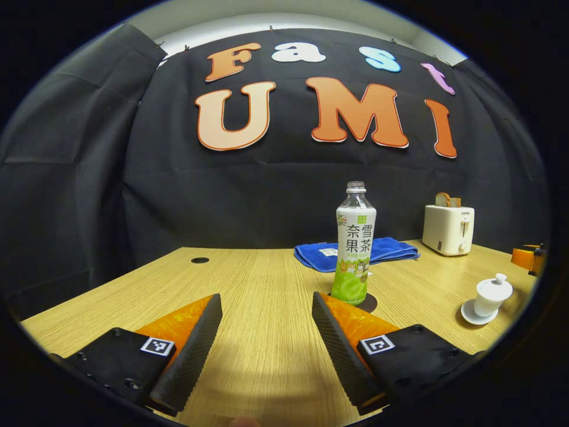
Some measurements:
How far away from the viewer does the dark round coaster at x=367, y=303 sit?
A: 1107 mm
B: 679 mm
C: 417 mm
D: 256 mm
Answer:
D: 256 mm
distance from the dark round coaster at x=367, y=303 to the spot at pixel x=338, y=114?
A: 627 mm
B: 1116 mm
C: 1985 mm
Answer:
A: 627 mm
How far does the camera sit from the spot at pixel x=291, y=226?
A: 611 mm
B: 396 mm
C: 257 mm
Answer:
A: 611 mm
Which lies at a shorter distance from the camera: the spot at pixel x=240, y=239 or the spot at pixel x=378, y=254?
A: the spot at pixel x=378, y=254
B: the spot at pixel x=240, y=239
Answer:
A: the spot at pixel x=378, y=254
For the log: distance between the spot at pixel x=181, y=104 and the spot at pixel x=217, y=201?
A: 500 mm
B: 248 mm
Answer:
A: 500 mm
